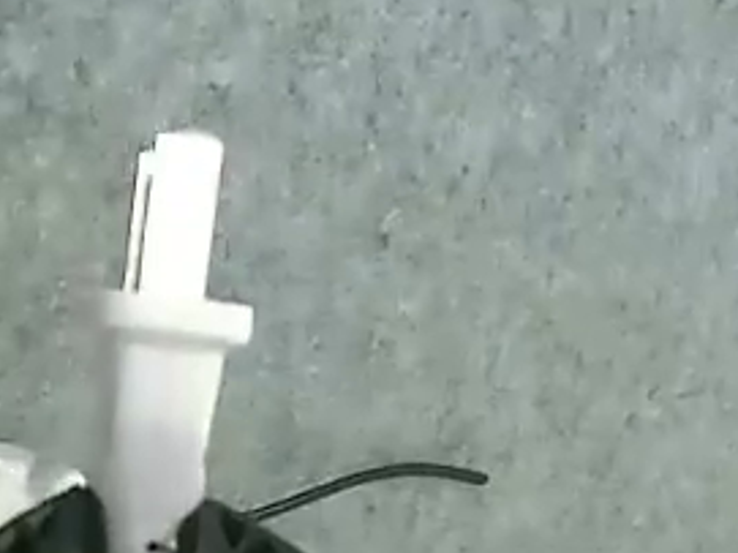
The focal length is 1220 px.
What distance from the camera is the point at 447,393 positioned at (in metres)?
0.367

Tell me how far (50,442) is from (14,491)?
24mm

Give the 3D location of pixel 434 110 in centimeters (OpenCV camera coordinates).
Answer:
(1.8, -4.5, 34.3)

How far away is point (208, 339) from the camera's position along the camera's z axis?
0.418ft

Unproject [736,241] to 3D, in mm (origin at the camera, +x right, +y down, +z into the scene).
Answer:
(120, -11, 421)

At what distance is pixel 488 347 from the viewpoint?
1.220 feet

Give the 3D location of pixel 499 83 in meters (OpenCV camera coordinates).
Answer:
(0.036, -0.054, 0.353)

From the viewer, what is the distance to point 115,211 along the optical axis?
11.68 inches

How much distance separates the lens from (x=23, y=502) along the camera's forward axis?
10.94 inches

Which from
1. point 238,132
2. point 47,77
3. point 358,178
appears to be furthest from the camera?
point 358,178

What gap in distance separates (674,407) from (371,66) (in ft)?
0.558

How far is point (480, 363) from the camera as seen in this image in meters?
0.372

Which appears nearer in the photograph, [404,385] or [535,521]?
[404,385]

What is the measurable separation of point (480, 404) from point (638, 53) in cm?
11.4

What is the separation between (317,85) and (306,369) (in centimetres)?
7.7

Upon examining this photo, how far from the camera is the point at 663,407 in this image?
1.377 feet

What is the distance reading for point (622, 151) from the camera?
385mm

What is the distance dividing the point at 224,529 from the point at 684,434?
12.97 inches

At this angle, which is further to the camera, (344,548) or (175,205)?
(344,548)

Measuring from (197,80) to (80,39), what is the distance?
0.104 feet

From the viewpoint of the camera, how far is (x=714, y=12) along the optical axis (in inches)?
15.45

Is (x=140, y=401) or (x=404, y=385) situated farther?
(x=404, y=385)

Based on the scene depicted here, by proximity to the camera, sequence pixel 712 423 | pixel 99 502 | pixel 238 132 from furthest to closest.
pixel 712 423 > pixel 238 132 > pixel 99 502
